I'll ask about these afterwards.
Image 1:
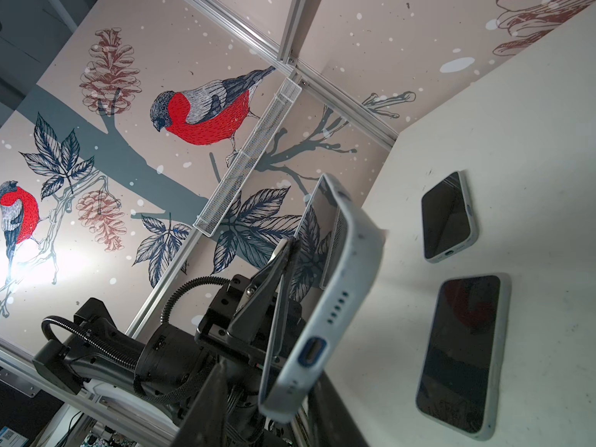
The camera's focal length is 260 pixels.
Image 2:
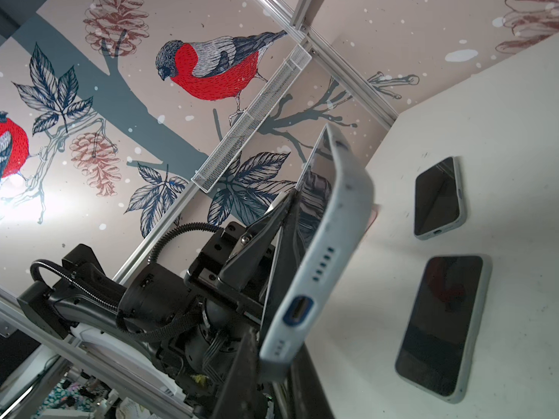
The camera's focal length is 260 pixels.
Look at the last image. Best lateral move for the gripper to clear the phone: left.
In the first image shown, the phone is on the right.
